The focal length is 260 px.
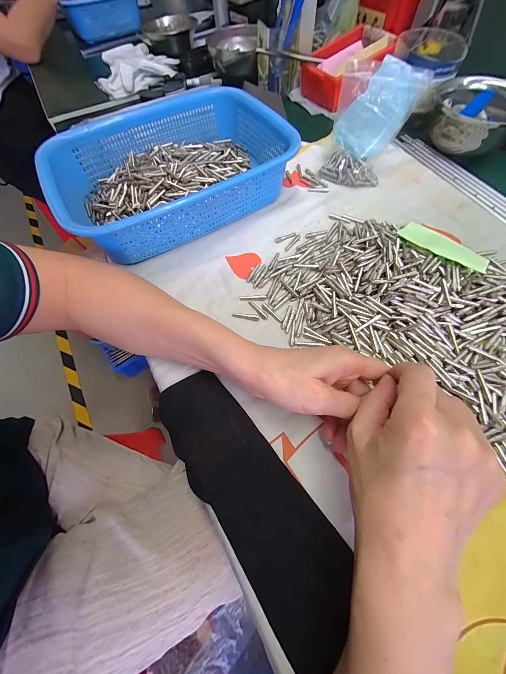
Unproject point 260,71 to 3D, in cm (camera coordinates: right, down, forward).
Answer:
(1.4, -48.9, 45.0)

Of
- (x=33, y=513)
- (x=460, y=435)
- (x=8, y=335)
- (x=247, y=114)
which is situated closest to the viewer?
(x=460, y=435)

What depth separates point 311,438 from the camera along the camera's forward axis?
0.23 m

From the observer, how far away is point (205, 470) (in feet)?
0.70

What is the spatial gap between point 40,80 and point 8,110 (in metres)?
0.16

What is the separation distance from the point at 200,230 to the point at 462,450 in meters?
0.32

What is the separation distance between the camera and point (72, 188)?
13.50 inches

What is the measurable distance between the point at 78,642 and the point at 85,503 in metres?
0.13

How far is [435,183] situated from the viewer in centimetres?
34.4

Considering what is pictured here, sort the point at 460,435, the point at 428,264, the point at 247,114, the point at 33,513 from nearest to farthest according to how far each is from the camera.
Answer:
the point at 460,435 → the point at 428,264 → the point at 33,513 → the point at 247,114

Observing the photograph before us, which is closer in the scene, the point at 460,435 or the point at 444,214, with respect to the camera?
the point at 460,435

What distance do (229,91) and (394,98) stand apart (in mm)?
218

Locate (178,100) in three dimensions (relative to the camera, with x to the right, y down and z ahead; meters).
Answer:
(-0.105, -0.338, 0.352)

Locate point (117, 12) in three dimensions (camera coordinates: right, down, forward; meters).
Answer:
(-0.348, -0.838, 0.625)

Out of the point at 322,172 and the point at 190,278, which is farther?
the point at 322,172

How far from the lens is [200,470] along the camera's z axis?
214 mm

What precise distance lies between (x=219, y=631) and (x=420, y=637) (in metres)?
0.61

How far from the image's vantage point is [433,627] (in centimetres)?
12.6

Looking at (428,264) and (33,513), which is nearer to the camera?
(428,264)

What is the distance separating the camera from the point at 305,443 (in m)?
0.22

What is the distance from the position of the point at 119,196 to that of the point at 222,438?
33.5 cm

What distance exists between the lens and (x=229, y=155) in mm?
377

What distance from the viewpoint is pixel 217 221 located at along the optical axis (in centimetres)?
31.9
